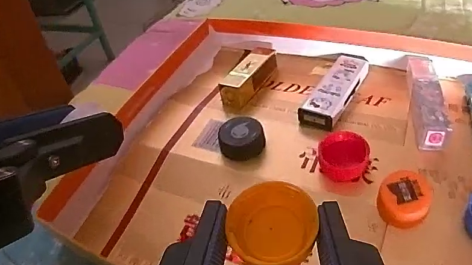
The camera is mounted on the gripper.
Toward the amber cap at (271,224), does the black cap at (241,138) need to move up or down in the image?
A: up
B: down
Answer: B
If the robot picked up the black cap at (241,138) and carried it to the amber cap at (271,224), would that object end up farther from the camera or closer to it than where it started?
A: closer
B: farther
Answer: A
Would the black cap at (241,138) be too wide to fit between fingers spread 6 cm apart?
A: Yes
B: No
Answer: B
